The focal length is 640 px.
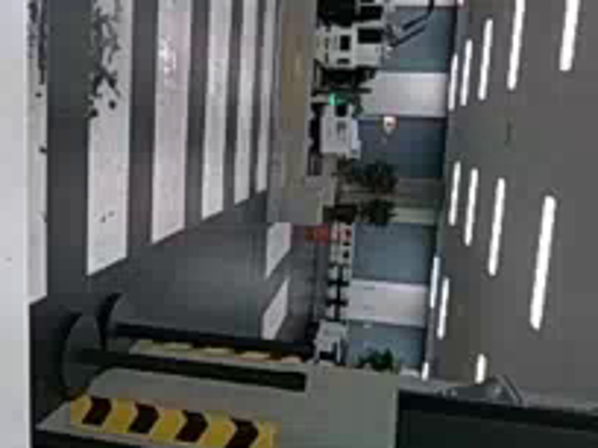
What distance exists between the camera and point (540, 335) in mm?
6132

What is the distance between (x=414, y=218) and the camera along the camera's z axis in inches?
525.05

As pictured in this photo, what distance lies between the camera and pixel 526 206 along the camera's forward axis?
7164mm

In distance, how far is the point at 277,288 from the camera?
7801mm

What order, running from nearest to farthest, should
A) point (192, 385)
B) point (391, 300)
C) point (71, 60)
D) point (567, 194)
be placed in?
point (71, 60) < point (192, 385) < point (567, 194) < point (391, 300)

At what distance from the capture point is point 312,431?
232.1 cm

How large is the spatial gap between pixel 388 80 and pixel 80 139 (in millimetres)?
11349

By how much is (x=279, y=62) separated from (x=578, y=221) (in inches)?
126.41

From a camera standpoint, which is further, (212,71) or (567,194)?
(567,194)

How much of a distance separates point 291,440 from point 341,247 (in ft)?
36.975

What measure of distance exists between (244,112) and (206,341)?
281.5 cm

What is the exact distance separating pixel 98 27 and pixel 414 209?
37.402 feet

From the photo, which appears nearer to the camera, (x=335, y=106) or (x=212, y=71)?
(x=212, y=71)

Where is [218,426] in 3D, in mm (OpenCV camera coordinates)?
(-297, 733, 2290)

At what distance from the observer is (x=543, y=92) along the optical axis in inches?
269.32

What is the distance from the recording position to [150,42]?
9.613 ft

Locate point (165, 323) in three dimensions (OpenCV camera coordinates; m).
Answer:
(-0.752, 0.558, 3.502)

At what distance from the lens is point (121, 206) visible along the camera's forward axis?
2735mm

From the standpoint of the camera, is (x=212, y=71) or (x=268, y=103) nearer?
(x=212, y=71)

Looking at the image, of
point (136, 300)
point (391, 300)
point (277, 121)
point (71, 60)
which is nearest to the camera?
point (71, 60)

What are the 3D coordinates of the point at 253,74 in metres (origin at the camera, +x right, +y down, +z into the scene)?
(-0.397, -1.260, 5.353)

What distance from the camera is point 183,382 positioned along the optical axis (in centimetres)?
263.8

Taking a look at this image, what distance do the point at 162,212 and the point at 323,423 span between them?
144.9cm
